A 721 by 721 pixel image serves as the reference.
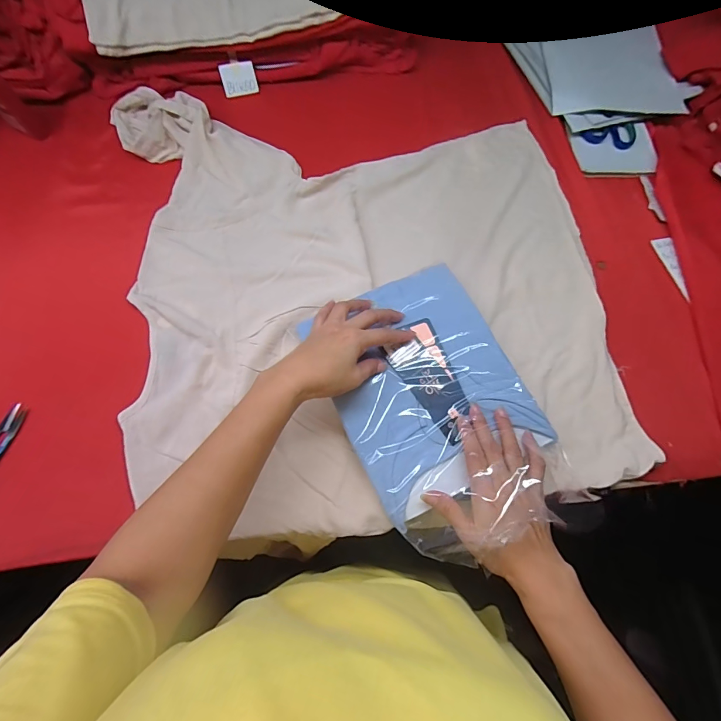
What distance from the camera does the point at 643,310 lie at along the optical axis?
0.496m

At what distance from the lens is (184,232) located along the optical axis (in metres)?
0.515

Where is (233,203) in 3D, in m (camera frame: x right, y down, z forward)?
(-0.186, -0.229, 0.543)

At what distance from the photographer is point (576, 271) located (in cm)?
51.0

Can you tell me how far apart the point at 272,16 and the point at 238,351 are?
510 mm

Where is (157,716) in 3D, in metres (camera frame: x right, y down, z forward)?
(-0.089, 0.156, 0.163)

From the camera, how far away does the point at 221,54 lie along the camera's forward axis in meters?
0.582

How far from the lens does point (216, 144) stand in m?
0.546

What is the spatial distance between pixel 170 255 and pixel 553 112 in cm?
62.5

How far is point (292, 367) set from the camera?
13.80 inches

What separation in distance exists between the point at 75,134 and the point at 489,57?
67.1cm

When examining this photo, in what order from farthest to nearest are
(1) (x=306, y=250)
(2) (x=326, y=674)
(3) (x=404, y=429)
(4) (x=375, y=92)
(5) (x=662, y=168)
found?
(4) (x=375, y=92)
(5) (x=662, y=168)
(1) (x=306, y=250)
(3) (x=404, y=429)
(2) (x=326, y=674)

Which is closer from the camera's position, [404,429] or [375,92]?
[404,429]

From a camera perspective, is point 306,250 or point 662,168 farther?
point 662,168

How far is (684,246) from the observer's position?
525 mm

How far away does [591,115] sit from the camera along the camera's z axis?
586mm

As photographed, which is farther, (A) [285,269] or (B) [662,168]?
(B) [662,168]

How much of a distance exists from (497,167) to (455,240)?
0.154m

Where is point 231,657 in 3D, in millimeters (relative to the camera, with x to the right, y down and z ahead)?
(-67, 156, 195)

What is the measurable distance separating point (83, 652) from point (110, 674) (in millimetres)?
20

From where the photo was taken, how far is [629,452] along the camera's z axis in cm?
42.8

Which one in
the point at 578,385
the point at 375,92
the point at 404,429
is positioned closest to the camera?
the point at 404,429

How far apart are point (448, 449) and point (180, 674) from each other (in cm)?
28.2
